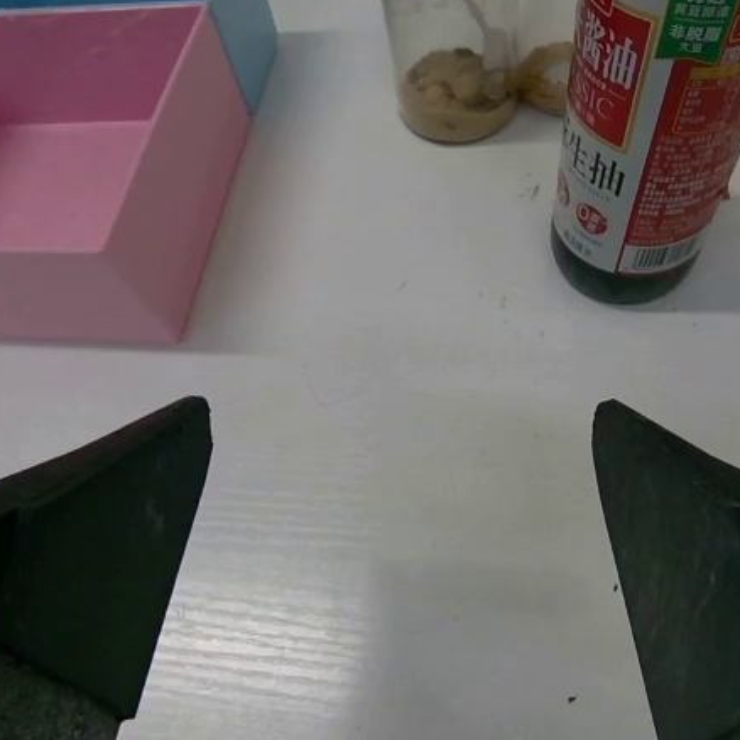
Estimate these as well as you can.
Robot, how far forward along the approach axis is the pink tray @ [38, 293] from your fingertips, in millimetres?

105 millimetres

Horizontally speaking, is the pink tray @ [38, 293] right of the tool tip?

no

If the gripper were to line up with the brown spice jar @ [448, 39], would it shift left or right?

right

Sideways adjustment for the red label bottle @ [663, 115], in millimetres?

77 millimetres right

